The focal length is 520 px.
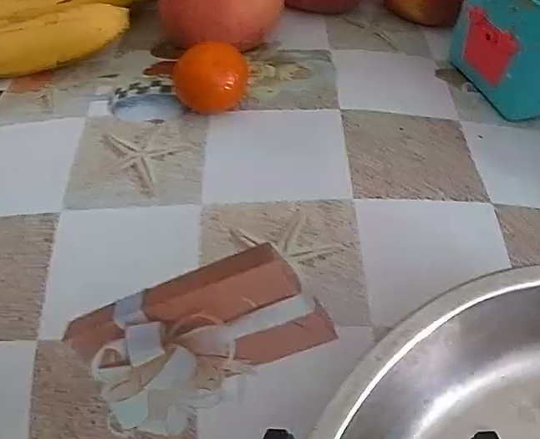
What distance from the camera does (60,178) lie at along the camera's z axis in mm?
233

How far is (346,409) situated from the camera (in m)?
0.137

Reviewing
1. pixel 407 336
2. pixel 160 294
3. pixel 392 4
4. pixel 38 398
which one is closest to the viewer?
pixel 407 336

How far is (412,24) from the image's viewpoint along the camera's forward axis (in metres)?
0.329

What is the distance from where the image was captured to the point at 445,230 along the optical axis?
0.214 meters

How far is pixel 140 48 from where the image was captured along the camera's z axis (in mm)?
305

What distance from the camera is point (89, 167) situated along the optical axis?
23.7 cm

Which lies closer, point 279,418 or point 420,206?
point 279,418

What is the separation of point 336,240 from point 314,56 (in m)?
0.135

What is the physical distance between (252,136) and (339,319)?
10.4 cm

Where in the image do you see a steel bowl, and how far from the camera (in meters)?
(534, 277), 0.163 meters

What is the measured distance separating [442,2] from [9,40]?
10.61 inches

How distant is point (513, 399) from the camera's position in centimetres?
16.6

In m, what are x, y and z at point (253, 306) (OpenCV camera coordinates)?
(-0.006, 0.033, 0.193)

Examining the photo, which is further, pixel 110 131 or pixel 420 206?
pixel 110 131

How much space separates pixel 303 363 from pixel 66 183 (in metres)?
0.140

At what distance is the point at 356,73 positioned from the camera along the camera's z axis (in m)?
0.284

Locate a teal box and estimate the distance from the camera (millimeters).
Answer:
(534, 33), 222 millimeters

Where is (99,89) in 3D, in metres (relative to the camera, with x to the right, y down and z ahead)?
(-0.097, -0.074, 0.272)
